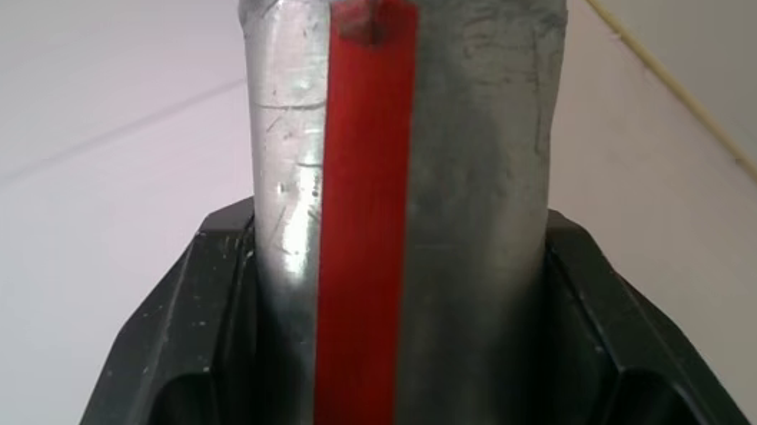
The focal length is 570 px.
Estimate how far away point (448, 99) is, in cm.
6.1
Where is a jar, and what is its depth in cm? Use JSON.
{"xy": [402, 195], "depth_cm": 6.1}
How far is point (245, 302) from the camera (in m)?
0.067
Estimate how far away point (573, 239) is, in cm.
7.3
